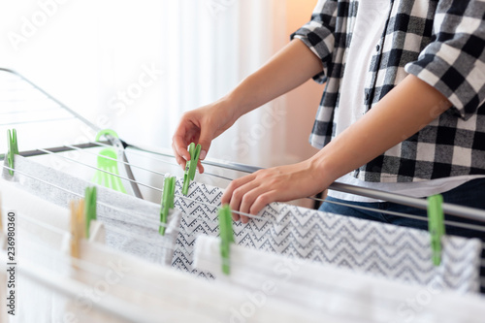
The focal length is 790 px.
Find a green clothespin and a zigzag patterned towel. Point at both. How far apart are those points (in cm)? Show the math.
Green clothespin: pixel (436, 226), depth ≈ 107.8 cm
Zigzag patterned towel: pixel (332, 242), depth ≈ 120.0 cm
Difference across the image ≈ 13.3 cm
Depth difference = 120.0 - 107.8 = 12.2 cm
Distance = √(difference across the image² + depth difference²) = √(13.3² + 12.2²) = 18.0 cm
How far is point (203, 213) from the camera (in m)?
1.369
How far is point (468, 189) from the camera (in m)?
1.444
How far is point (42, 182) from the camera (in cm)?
146.9
